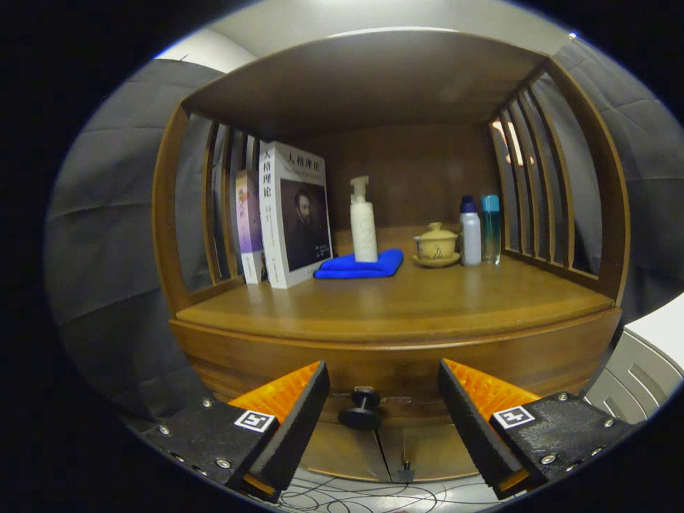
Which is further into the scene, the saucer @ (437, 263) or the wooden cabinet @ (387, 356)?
the saucer
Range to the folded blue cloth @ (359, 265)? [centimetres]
38.1 centimeters
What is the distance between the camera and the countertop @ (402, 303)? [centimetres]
24.3 centimeters
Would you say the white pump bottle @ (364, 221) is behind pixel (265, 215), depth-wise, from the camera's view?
yep
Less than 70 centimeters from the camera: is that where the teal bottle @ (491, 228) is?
yep
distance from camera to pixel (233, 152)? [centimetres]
39.6 centimeters
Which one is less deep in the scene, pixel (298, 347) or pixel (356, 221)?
pixel (298, 347)
